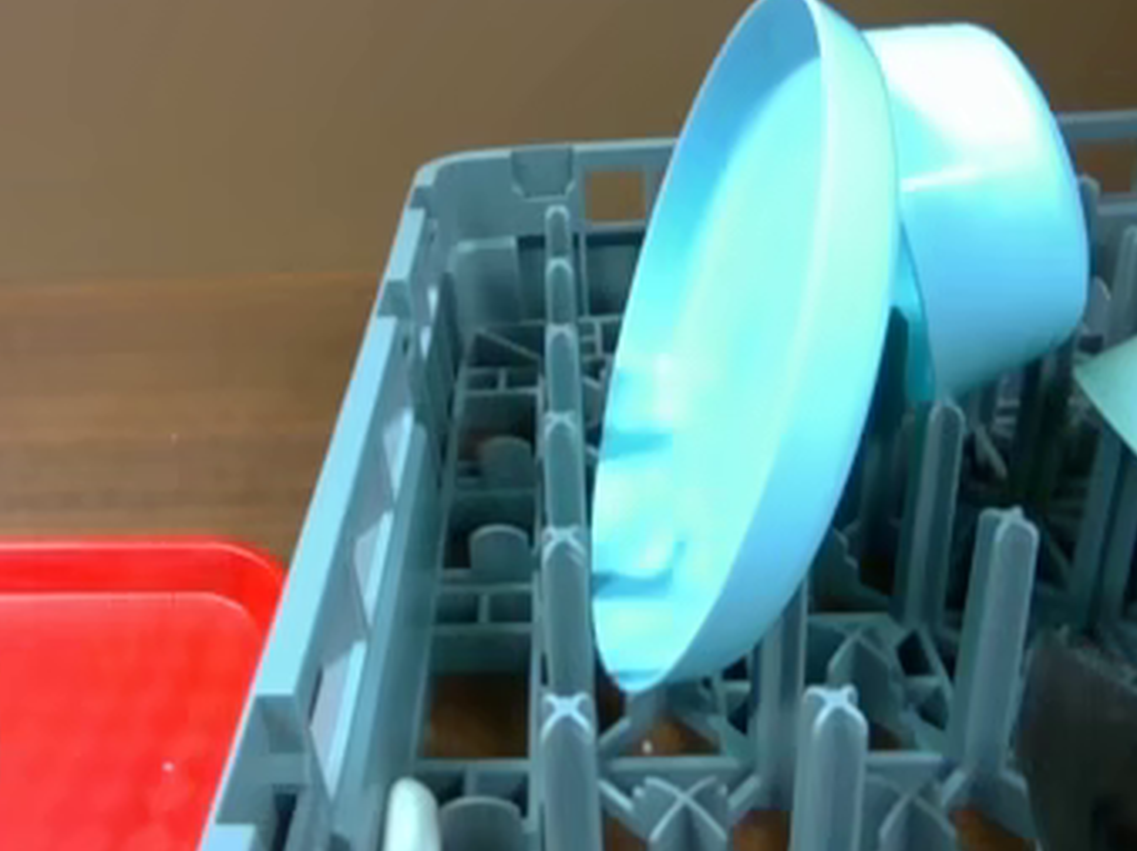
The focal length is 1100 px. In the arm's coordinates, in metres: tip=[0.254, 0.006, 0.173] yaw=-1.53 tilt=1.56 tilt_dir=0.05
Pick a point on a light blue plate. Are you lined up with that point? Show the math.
Light blue plate: pixel (761, 290)
Where the gripper would land if lowered vertically: below the image
Error right in the image ≈ 0.071 m
Error up in the image ≈ 0.229 m
Image right, in the arm's axes = (cos(yaw), sin(yaw)) = (cos(-1.53), sin(-1.53)) = (0.041, -0.999)
Image up, in the arm's axes = (-sin(yaw), cos(yaw)) = (0.999, 0.041)
Move = error right · image right + error up · image up = 0.071 · (0.041, -0.999) + 0.229 · (0.999, 0.041) = (0.232, -0.062) m
Target = tip + move = (0.254, 0.006) + (0.232, -0.062) = (0.486, -0.056) m
Length of the move = √(0.232² + (-0.062)²) = 0.240 m
Lined up (within 0.02 m)? 0.240 ≥ 0.02, so no
